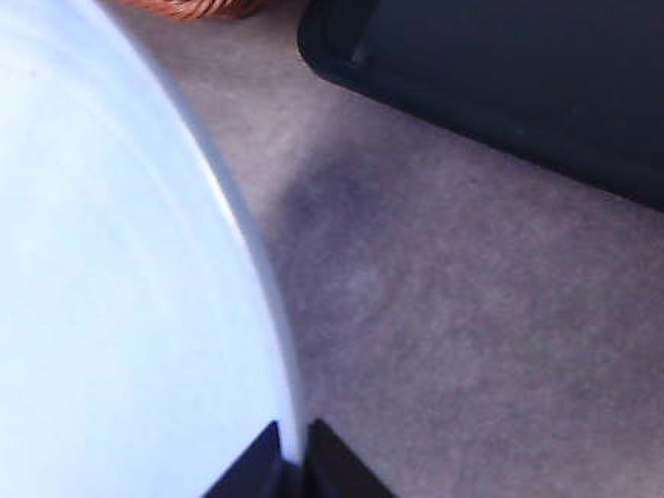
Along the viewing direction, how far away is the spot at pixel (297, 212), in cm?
33.6
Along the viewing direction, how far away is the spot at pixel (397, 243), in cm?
31.4
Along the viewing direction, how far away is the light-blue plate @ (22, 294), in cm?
15.4
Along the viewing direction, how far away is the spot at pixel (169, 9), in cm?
31.7
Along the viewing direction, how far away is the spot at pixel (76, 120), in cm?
13.3
